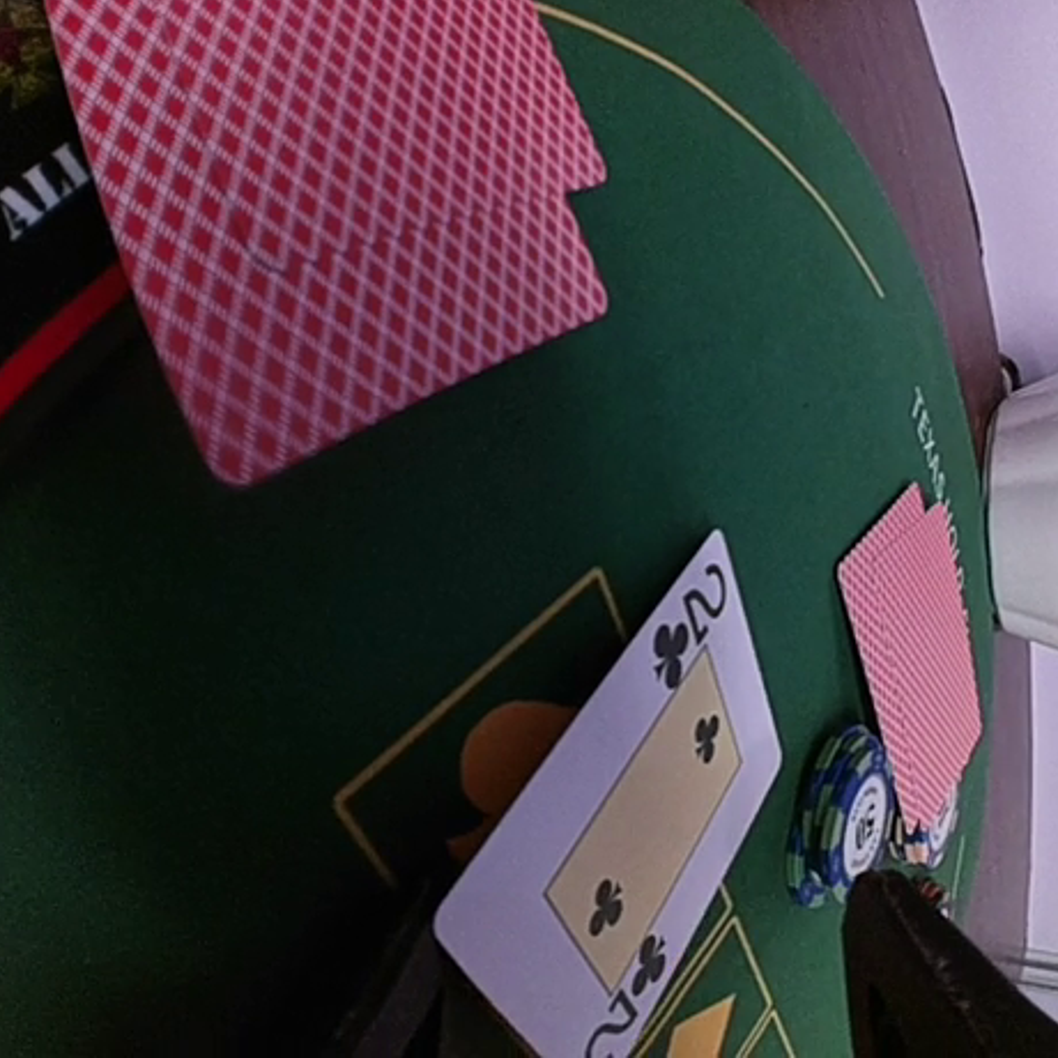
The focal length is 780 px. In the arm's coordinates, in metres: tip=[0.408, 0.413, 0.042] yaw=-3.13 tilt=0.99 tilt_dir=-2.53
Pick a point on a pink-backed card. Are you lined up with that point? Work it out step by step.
Pink-backed card: pixel (898, 580)
Going straight down, the gripper lands at: (545, 881)
Offset right in the picture: about 0.135 m
Offset up in the picture: about 0.039 m
Picture right, in the arm's axes = (cos(yaw), sin(yaw)) = (cos(-3.13), sin(-3.13)) = (-1.000, -0.012)
Picture up, in the arm's axes = (-sin(yaw), cos(yaw)) = (0.012, -1.000)
Move = offset right * picture right + offset up * picture up = 0.135 * (-1.000, -0.012) + 0.039 * (0.012, -1.000) = (-0.135, -0.041) m
Target = tip + move = (0.408, 0.413) + (-0.135, -0.041) = (0.273, 0.372) m
Length of the move = sqrt((-0.135)^2 + (-0.041)^2) = 0.141 m
Lined up (within 0.02 m)? 0.141 >= 0.02, so no
